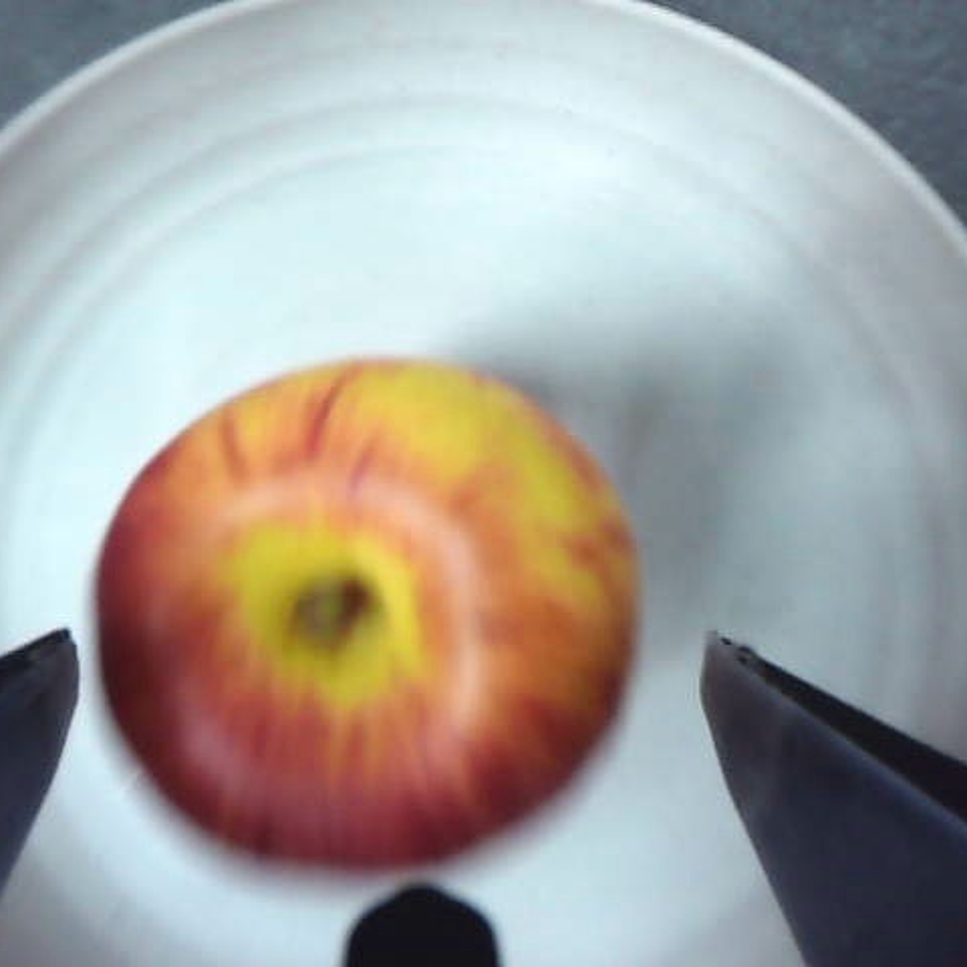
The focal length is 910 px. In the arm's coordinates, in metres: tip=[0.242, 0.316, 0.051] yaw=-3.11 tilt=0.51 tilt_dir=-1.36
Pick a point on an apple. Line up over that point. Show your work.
Apple: pixel (365, 583)
Going straight down, the gripper lands at: (410, 655)
Gap right in the picture ≈ -0.001 m
Gap up in the picture ≈ 0.010 m
Picture right, in the arm's axes = (cos(yaw), sin(yaw)) = (cos(-3.11), sin(-3.11)) = (-1.000, -0.032)
Picture up, in the arm's axes = (-sin(yaw), cos(yaw)) = (0.032, -1.000)
Move = gap right * picture right + gap up * picture up = -0.001 * (-1.000, -0.032) + 0.010 * (0.032, -1.000) = (0.001, -0.010) m
Goal = tip + move = (0.242, 0.316) + (0.001, -0.010) = (0.243, 0.306) m
Distance to move = sqrt(0.001^2 + (-0.010)^2) = 0.010 m
Lined up before the move (within 0.02 m)? 0.010 < 0.02, so yes
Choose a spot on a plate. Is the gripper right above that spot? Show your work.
Plate: pixel (589, 202)
Going straight down, the gripper lands at: (410, 655)
Gap right in the picture ≈ 0.031 m
Gap up in the picture ≈ 0.080 m
Picture right, in the arm's axes = (cos(yaw), sin(yaw)) = (cos(-3.11), sin(-3.11)) = (-1.000, -0.032)
Picture up, in the arm's axes = (-sin(yaw), cos(yaw)) = (0.032, -1.000)
Move = gap right * picture right + gap up * picture up = 0.031 * (-1.000, -0.032) + 0.080 * (0.032, -1.000) = (-0.028, -0.081) m
Goal = tip + move = (0.242, 0.316) + (-0.028, -0.081) = (0.214, 0.235) m
Distance to move = sqrt((-0.028)^2 + (-0.081)^2) = 0.086 m
Lined up (within 0.02 m)? 0.086 >= 0.02, so no
